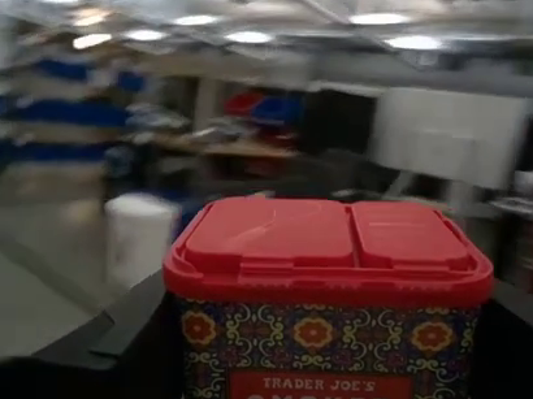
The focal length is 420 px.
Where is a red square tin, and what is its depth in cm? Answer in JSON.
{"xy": [330, 290], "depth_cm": 7.5}
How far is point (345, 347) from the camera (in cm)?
7.8
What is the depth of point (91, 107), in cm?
447.9
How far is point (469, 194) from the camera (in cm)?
433.1
